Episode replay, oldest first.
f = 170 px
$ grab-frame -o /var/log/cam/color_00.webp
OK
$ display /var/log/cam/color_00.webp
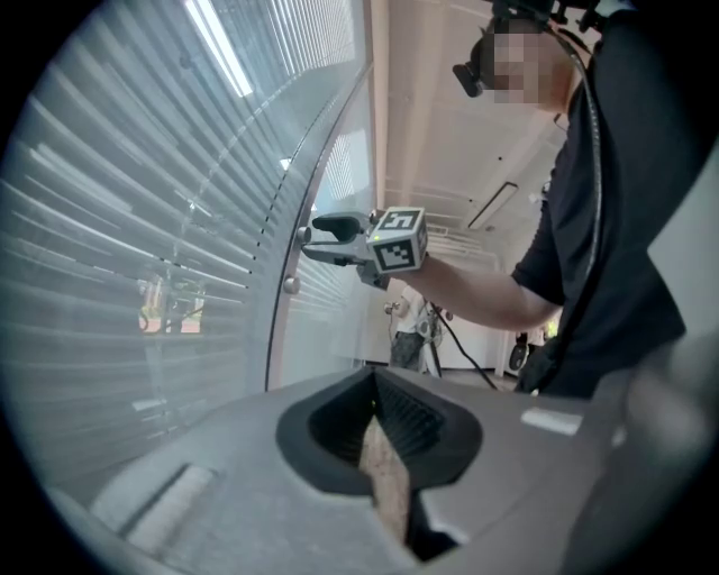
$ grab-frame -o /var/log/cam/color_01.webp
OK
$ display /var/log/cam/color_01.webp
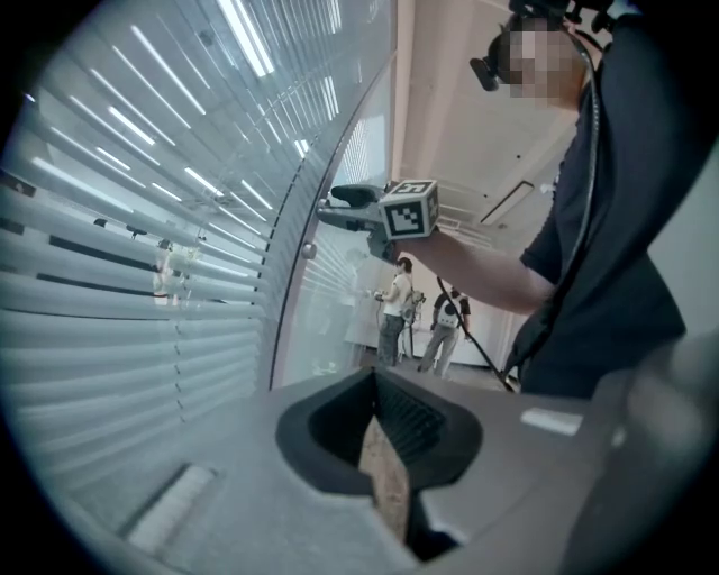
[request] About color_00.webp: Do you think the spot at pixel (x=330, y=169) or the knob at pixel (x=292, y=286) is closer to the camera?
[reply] the knob at pixel (x=292, y=286)
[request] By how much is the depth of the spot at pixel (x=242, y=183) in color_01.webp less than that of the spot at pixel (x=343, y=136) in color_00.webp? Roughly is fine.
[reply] 12 inches
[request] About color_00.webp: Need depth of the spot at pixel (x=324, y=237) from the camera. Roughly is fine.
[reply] 17 inches
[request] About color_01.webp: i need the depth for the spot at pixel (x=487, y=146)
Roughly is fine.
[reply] 63 inches
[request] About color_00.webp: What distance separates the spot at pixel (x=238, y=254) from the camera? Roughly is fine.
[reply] 7 inches
